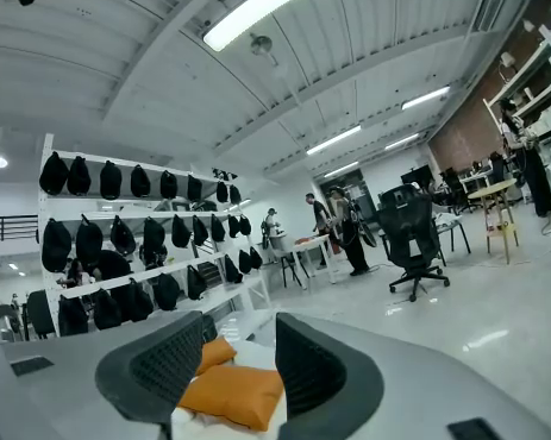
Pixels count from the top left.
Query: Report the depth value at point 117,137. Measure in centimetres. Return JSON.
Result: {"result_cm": 169.6}
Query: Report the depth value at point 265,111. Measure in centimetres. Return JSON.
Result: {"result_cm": 262.3}
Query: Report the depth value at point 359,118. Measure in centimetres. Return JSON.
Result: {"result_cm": 366.2}
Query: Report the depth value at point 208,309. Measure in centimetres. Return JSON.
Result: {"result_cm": 128.3}
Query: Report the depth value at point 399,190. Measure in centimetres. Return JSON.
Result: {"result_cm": 144.4}
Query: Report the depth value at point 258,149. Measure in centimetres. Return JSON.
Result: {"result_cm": 363.4}
